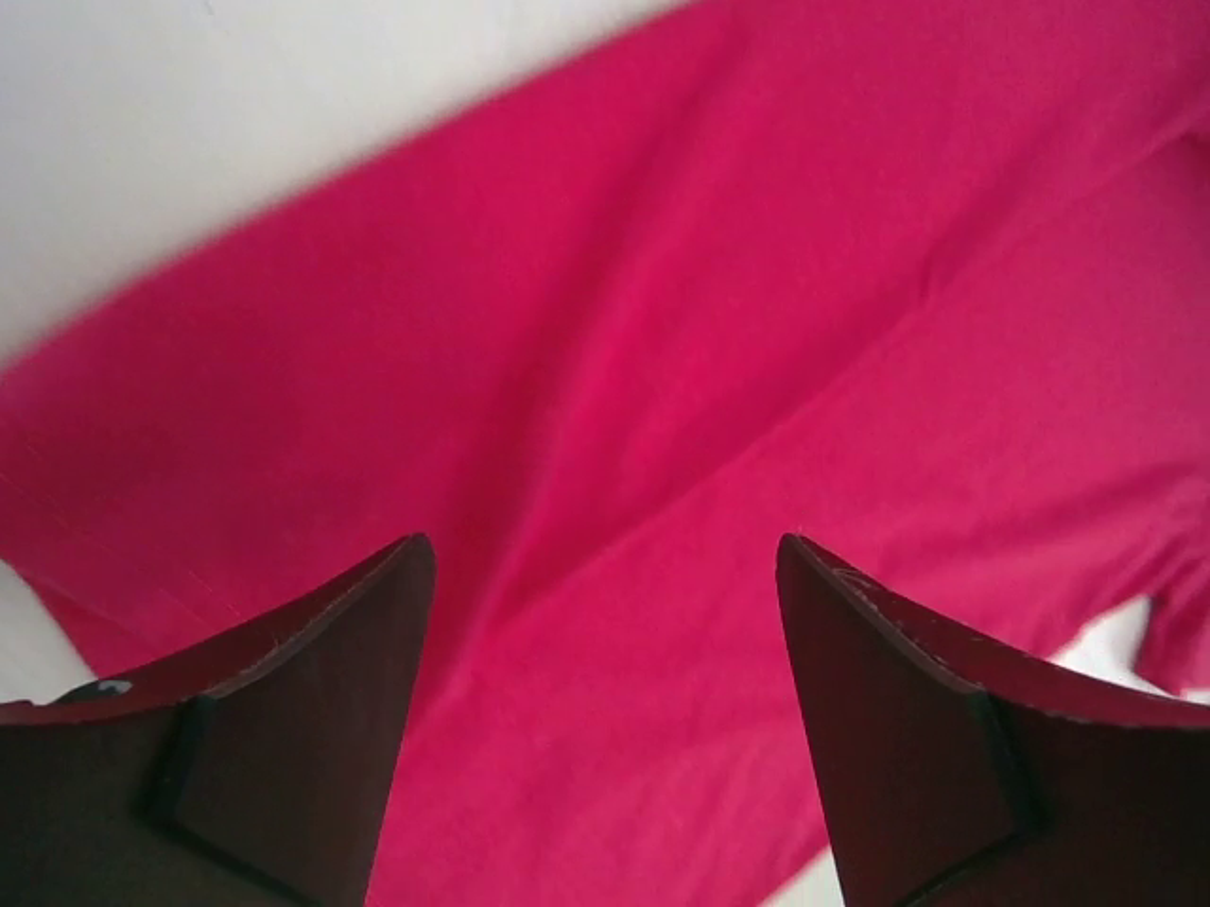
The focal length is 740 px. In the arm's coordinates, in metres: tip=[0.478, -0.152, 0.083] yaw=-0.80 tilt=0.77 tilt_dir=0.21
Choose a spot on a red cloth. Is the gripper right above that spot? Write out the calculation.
Red cloth: at (846, 274)
Where the gripper would land: (506, 481)
Error right in the image ≈ 0.114 m
Error up in the image ≈ 0.054 m
Image right, in the arm's axes = (cos(yaw), sin(yaw)) = (cos(-0.80), sin(-0.80)) = (0.697, -0.717)
Image up, in the arm's axes = (-sin(yaw), cos(yaw)) = (0.717, 0.697)
Move = error right · image right + error up · image up = 0.114 · (0.697, -0.717) + 0.054 · (0.717, 0.697) = (0.118, -0.044) m
Target = tip + move = (0.478, -0.152) + (0.118, -0.044) = (0.596, -0.196) m
Distance to move = √(0.118² + (-0.044)²) = 0.126 m
Lined up (within 0.02 m)? 0.126 ≥ 0.02, so no
